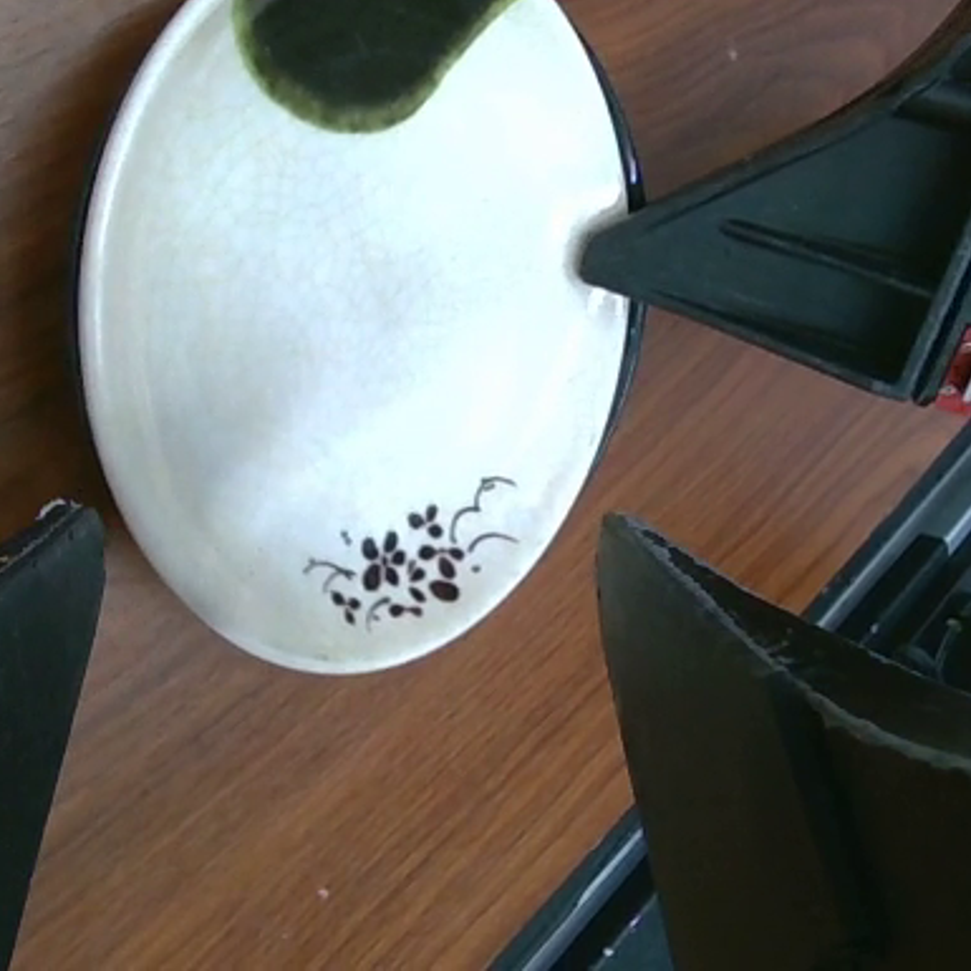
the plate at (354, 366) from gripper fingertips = 68 mm
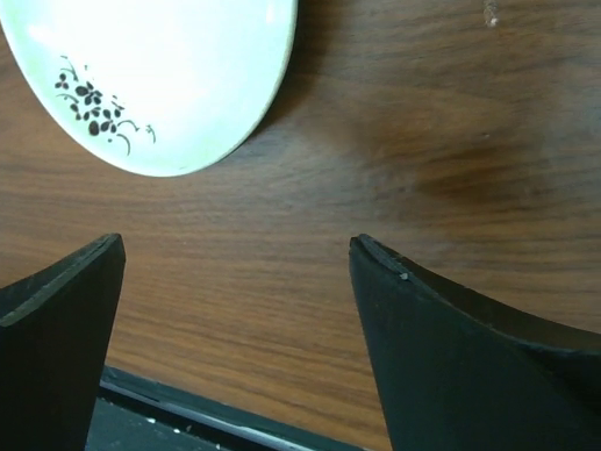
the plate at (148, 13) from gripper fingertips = 104 mm
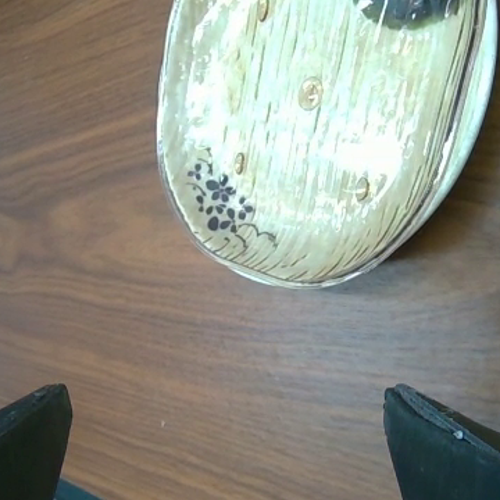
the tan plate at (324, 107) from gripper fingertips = 126 mm
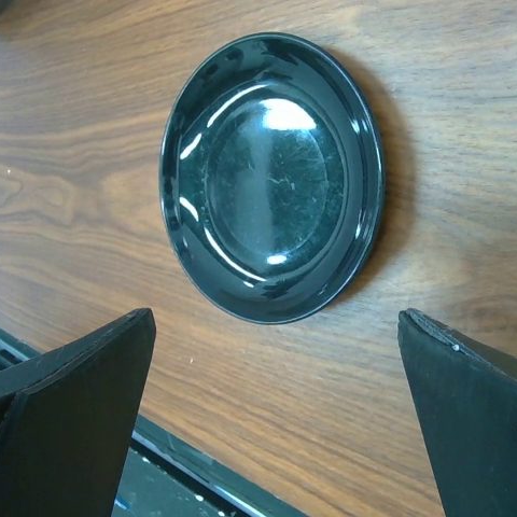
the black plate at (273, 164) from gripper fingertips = 111 mm
